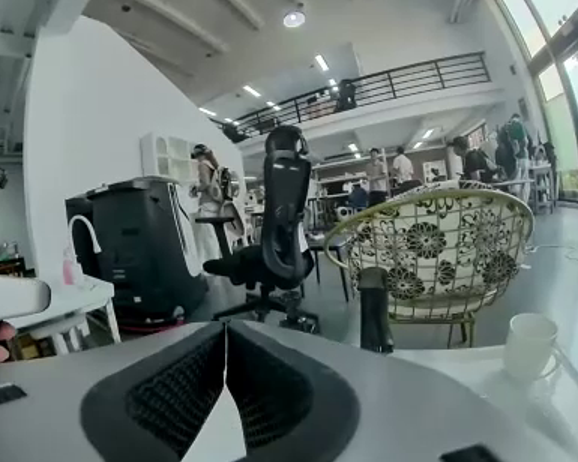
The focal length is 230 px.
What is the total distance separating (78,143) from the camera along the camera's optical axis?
5.065 feet

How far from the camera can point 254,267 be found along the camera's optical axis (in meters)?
1.134

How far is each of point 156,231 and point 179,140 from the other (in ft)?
7.092

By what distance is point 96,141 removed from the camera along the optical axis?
1.768 m

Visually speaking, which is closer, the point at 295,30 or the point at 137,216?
the point at 137,216

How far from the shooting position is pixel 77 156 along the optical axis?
1.538m

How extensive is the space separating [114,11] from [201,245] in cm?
580.2

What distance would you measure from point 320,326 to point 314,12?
664.6 cm

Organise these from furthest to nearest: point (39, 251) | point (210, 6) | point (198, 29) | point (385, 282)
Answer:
point (198, 29), point (210, 6), point (39, 251), point (385, 282)

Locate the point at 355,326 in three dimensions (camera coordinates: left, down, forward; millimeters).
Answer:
(-392, 544, 1301)

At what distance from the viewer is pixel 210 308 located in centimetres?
164.7

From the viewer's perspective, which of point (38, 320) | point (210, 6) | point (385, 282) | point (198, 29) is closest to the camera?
point (385, 282)

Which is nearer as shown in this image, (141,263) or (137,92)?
(141,263)

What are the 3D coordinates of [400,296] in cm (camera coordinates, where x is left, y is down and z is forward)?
(-25.4, 14.8, 51.2)

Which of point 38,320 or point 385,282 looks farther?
point 38,320

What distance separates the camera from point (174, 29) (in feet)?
13.160

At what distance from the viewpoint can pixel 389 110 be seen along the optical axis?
15.989 ft

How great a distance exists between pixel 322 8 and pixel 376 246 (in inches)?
262.05

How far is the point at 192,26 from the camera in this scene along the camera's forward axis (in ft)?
13.432

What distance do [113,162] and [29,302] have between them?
2753 millimetres

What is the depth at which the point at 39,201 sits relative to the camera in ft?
2.698

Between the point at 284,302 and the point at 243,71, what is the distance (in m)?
6.483

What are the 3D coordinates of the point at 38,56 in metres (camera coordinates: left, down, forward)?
(1.618, -1.195, 0.648)
